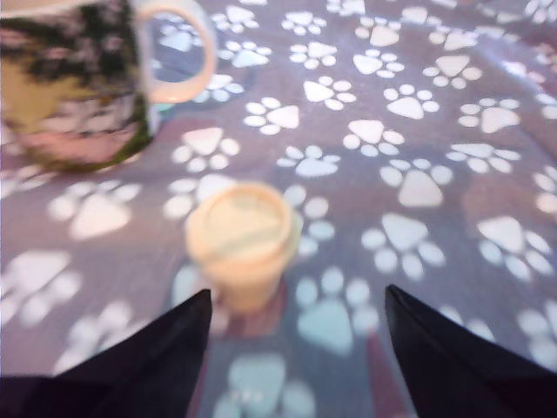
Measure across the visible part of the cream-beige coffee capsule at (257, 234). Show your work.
Actual span ≈ 3.5 cm
Edges: (205, 275), (292, 209)
Span in pixels = √((292 − 205)² + (275 − 209)²) = 109 px
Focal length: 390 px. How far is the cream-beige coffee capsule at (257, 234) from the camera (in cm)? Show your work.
Distance = focal length × actual span / span in pixels = 390 × 3.5 / 109 = 12.5 cm
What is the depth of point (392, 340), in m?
0.123
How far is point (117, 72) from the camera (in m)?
0.163
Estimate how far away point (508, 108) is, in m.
0.230
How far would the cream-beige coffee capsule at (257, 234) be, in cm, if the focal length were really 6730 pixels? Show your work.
Distance = focal length × actual span / span in pixels = 6730 × 3.5 / 109 = 216.1 cm
